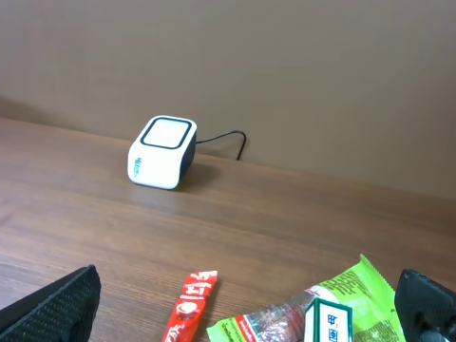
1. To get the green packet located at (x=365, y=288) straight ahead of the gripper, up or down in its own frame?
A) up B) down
B
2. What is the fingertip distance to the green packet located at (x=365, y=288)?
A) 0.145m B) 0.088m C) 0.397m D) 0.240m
D
